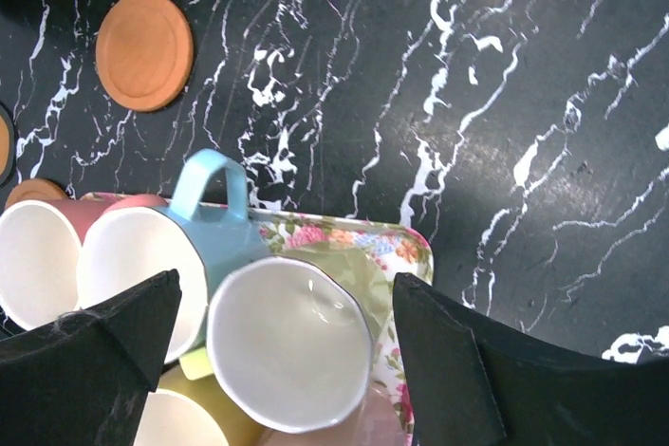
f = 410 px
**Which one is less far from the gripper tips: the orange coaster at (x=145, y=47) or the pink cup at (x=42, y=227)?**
The pink cup.

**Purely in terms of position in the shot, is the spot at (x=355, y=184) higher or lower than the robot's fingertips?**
Higher.

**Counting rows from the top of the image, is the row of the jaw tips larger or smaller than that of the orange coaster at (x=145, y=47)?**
Larger.

